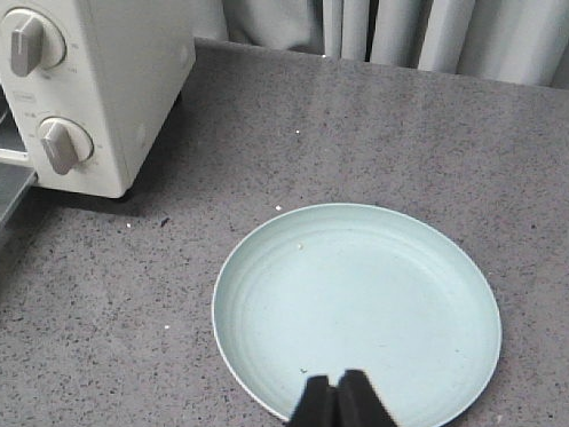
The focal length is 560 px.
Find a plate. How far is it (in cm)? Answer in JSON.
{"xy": [333, 289], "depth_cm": 42.6}
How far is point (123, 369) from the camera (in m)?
0.368
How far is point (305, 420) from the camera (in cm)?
9.2
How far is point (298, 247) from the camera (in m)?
0.446
